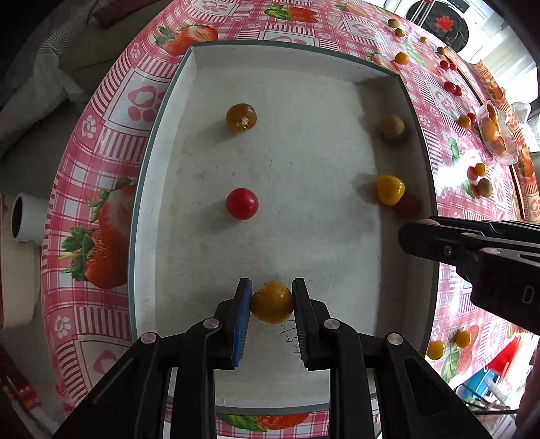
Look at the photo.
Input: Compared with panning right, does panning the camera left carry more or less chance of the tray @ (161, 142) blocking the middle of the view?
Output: More
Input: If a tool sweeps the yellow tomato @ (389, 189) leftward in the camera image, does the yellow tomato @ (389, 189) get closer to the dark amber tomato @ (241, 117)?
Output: Yes
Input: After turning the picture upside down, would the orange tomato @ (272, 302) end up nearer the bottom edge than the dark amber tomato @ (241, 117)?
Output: No
